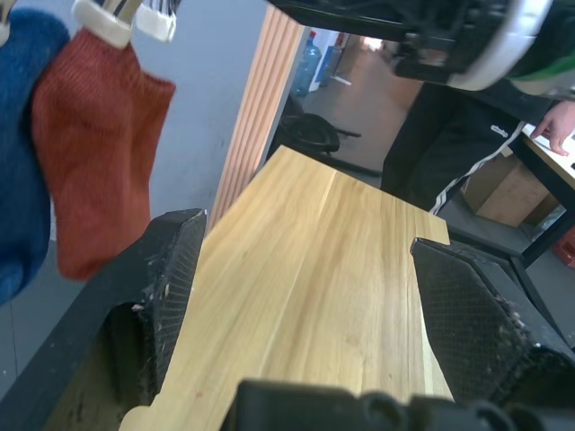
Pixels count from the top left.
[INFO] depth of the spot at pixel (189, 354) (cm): 24.7
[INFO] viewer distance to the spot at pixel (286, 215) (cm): 40.5
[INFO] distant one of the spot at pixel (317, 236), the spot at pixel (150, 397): spot at pixel (317, 236)
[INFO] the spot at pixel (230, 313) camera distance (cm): 27.9
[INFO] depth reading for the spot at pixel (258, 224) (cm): 37.4
